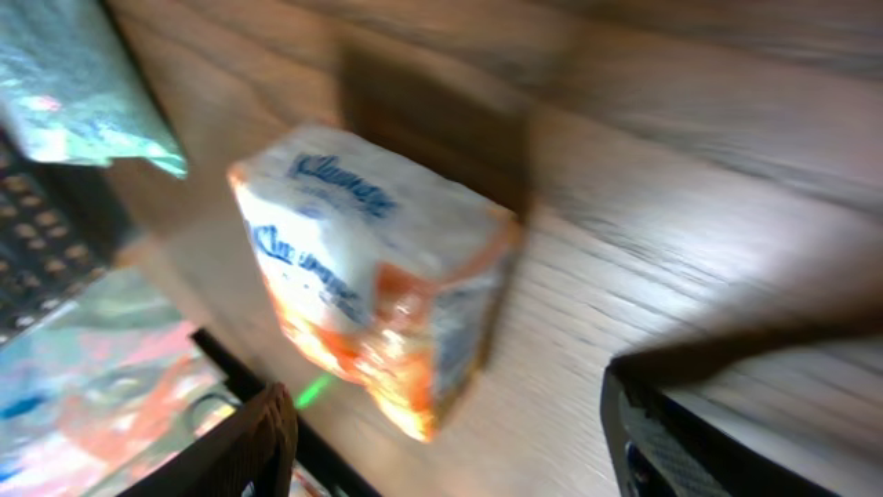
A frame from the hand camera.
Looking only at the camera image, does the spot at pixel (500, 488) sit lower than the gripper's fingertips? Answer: yes
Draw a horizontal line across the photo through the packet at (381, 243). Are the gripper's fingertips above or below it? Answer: below
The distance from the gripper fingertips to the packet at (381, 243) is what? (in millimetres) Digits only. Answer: 42
